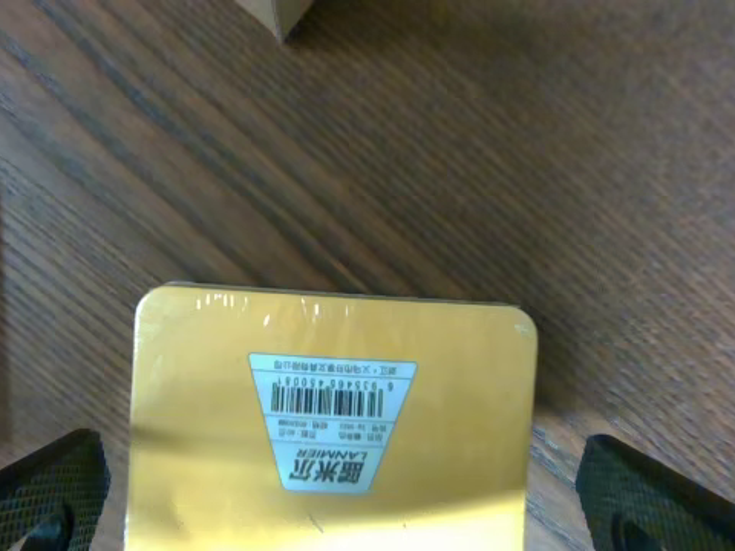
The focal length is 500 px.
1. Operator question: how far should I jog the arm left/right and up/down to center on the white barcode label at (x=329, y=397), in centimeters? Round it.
Left: 0 cm, then up: 1 cm.
